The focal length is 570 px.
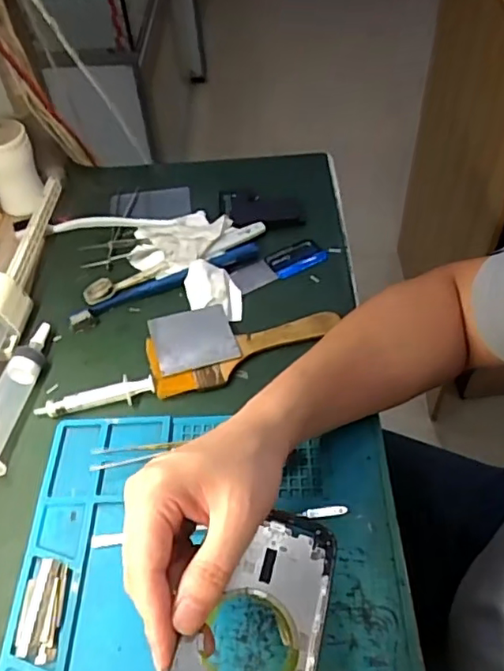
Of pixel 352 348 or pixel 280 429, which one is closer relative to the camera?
pixel 280 429

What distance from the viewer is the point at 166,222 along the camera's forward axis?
57.6 cm

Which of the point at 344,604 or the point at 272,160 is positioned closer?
the point at 344,604

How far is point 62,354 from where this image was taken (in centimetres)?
50.0

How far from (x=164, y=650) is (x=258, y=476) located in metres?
0.095

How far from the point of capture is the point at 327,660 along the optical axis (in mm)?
329

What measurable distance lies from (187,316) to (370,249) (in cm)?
134.6

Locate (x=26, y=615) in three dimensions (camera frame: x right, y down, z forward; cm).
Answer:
(-14.0, 17.4, 35.2)

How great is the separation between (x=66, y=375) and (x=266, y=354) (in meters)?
0.167

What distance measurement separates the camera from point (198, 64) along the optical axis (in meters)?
2.367

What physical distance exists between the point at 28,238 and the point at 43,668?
37.4cm

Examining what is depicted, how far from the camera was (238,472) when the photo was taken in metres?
0.300

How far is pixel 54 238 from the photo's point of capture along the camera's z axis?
0.604 m

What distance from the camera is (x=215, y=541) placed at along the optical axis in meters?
0.284

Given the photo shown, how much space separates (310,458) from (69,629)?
19.2 cm

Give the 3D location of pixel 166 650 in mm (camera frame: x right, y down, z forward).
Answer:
(-41, 152, 272)

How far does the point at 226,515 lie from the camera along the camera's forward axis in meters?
0.286

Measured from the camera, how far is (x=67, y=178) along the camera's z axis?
641 mm

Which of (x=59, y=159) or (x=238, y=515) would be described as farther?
(x=59, y=159)

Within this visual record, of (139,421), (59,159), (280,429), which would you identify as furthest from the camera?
(59,159)

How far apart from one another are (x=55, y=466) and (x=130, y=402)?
0.243ft

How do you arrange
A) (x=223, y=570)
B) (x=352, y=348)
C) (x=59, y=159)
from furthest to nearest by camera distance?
(x=59, y=159) > (x=352, y=348) > (x=223, y=570)

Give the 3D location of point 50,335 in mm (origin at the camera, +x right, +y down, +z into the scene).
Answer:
(-176, 1, 505)
